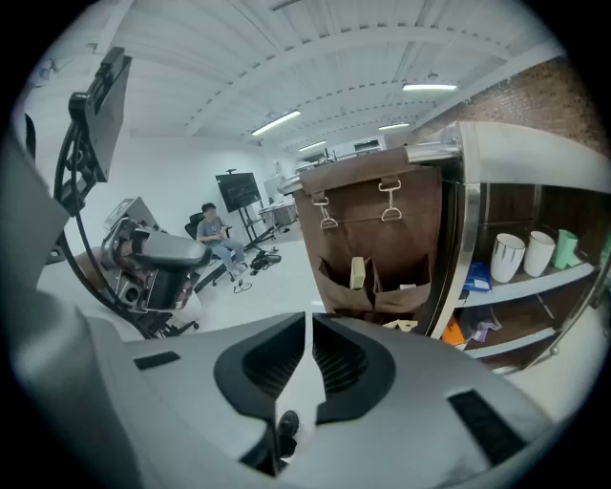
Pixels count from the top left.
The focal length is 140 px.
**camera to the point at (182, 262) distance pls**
Roughly 14.1 centimetres.

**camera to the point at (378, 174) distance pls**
Roughly 17.1 centimetres.

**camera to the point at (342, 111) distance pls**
Roughly 297.7 centimetres.

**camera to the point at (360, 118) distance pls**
Roughly 312.7 centimetres.

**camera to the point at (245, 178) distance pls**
Roughly 336.2 centimetres.

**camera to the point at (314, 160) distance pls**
Roughly 444.7 centimetres.

